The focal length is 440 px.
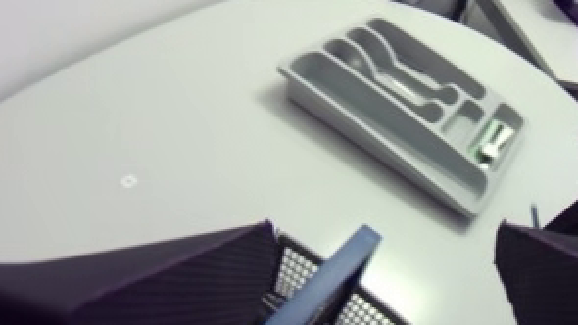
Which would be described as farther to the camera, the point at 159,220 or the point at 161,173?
the point at 161,173

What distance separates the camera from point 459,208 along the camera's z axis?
55.1 centimetres

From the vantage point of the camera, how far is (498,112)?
0.722 m

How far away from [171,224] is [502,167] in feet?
1.546

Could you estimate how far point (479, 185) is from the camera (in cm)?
59.9

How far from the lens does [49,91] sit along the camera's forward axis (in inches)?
24.29

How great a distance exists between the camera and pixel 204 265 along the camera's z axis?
3.06 inches

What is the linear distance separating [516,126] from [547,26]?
0.596 metres

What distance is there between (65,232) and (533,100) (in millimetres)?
854

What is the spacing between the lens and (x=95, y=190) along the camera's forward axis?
0.522 metres

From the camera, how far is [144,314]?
0.061 m

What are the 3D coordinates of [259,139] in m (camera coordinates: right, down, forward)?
(-0.042, -0.031, 0.622)

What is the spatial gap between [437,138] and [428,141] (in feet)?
0.062

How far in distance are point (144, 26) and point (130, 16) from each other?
0.042 meters

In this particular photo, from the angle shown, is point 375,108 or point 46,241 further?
point 375,108

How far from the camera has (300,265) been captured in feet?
1.343

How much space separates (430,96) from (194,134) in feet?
1.313

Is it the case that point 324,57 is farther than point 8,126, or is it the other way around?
point 324,57

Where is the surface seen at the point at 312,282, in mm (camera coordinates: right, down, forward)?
(12, 70, 252)

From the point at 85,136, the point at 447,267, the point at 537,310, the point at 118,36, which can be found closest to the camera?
the point at 537,310

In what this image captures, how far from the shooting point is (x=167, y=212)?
0.521m

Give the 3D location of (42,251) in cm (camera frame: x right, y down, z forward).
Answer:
(-29.2, 10.6, 45.5)

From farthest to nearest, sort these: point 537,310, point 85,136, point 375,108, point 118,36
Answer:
point 118,36, point 375,108, point 85,136, point 537,310
